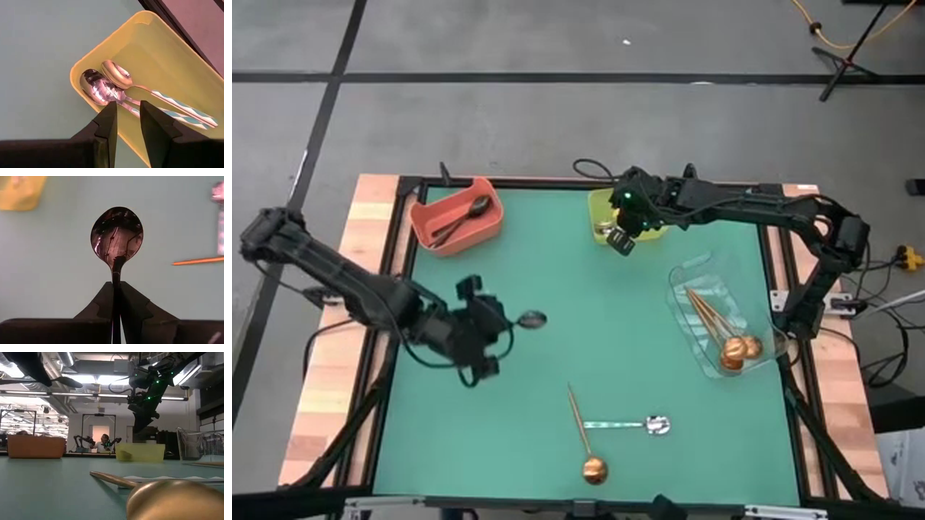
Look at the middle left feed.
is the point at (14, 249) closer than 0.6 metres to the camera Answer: yes
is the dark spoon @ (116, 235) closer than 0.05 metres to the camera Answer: no
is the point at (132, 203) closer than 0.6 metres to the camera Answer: yes
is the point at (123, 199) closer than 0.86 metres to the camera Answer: yes
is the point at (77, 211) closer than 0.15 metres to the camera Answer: no
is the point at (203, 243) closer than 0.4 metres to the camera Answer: yes
